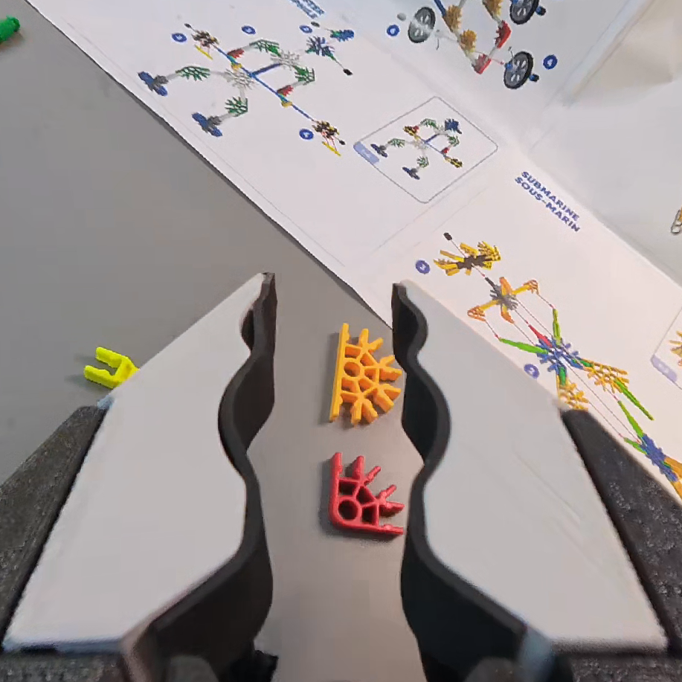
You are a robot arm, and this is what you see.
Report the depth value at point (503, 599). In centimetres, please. 6.7
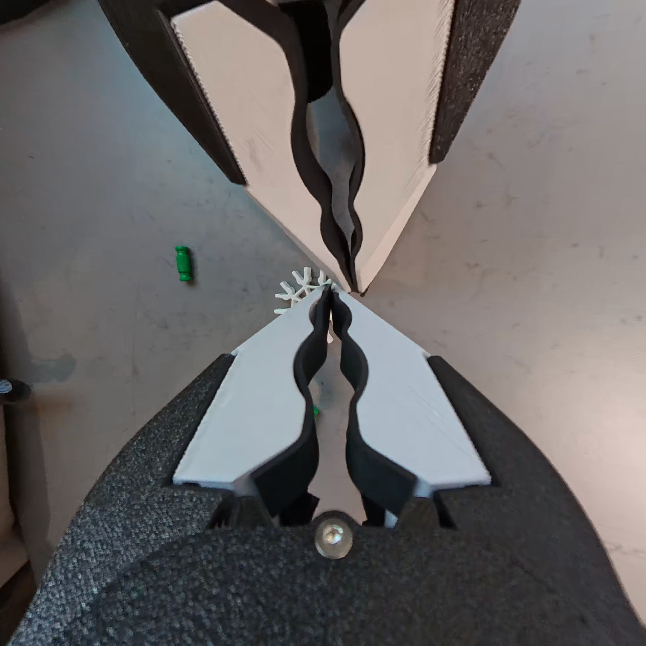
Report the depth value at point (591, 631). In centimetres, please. 4.1
